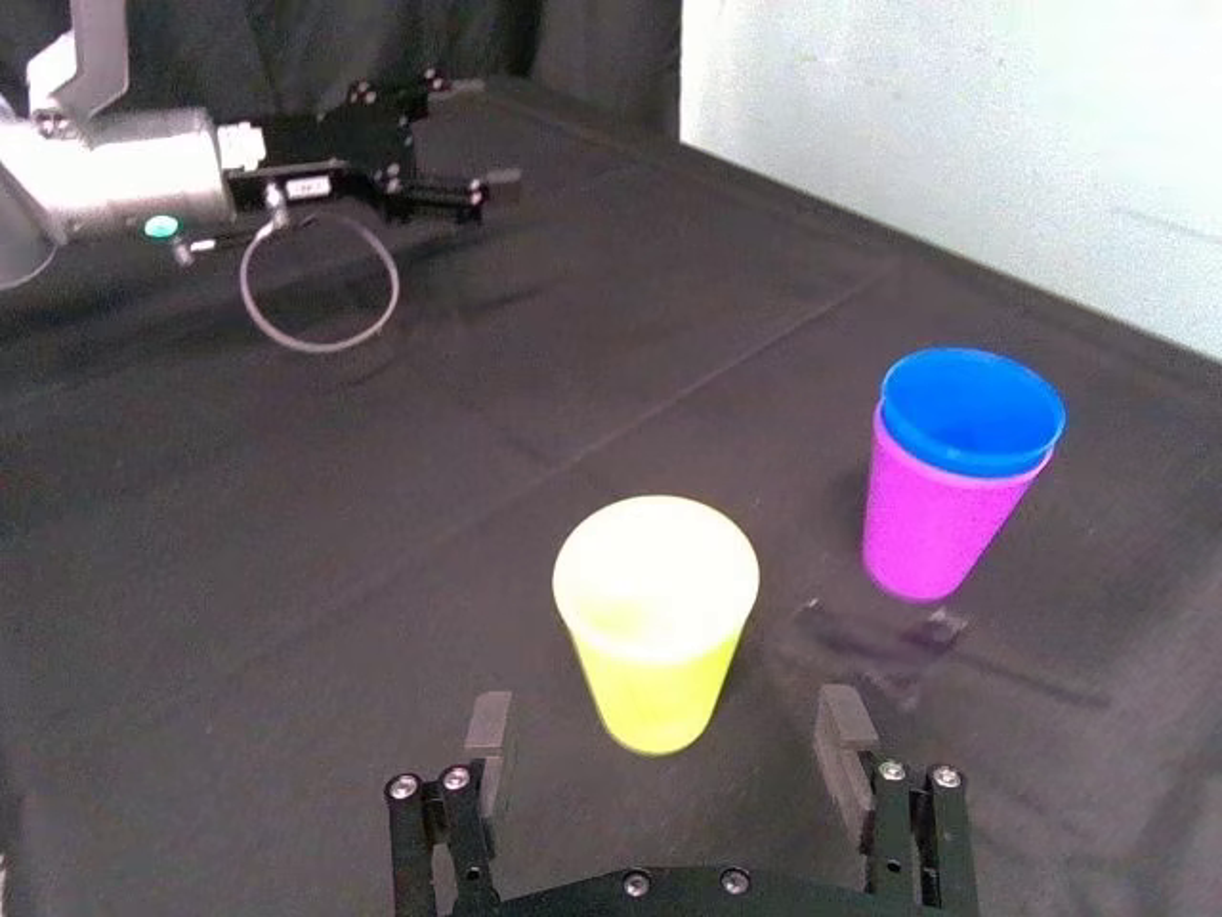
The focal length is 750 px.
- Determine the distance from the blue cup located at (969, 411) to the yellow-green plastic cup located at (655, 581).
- 15.0 cm
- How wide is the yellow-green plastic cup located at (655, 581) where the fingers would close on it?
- 5.9 cm
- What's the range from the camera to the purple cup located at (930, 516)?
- 28.2 cm
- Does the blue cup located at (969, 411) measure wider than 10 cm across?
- No
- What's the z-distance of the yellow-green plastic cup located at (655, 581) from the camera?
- 27.2 cm
